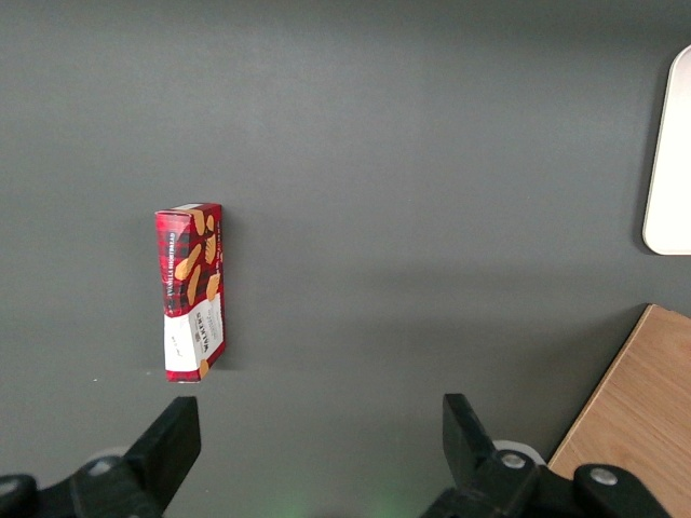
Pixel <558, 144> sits 53 centimetres from the camera.
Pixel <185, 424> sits 13 centimetres from the camera.
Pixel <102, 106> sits 51 centimetres from the camera.
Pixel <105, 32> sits 49 centimetres from the camera.
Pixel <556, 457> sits 62 centimetres from the camera.
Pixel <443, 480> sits 66 centimetres from the camera.
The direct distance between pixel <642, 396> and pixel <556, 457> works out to 17 centimetres.
